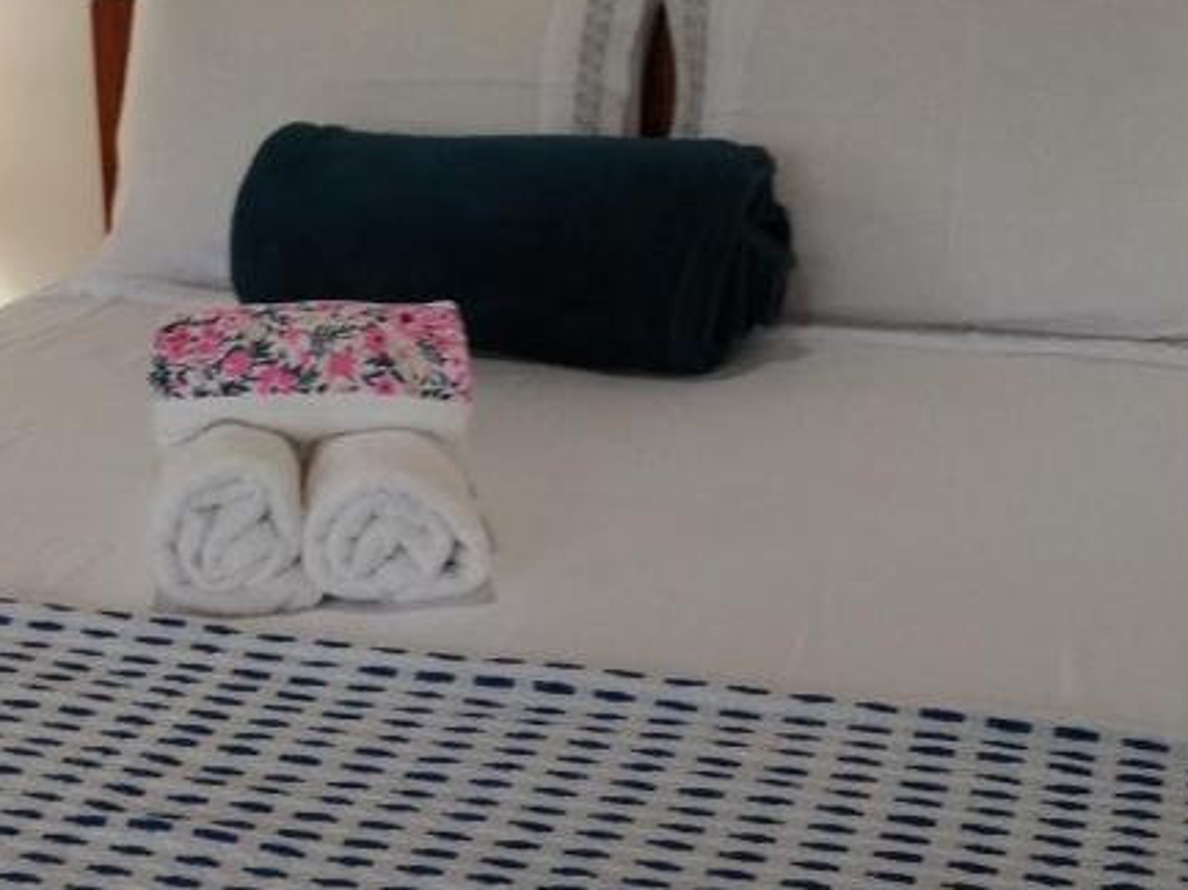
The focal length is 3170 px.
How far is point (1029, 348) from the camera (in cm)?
312.8
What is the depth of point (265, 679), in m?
2.412
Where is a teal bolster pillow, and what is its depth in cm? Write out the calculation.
Location: (525, 238)
Endpoints: (235, 210), (795, 263)
Apparent span = sqrt((795 - 235)^2 + (263 - 210)^2) = 563 px
Actual span ≈ 54.5 cm
Depth = focal length * actual span / apparent span = 3170 * 54.5 / 563 = 306.9 cm
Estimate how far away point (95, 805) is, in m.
2.243
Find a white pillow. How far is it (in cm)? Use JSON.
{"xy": [1001, 136], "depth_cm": 311.9}
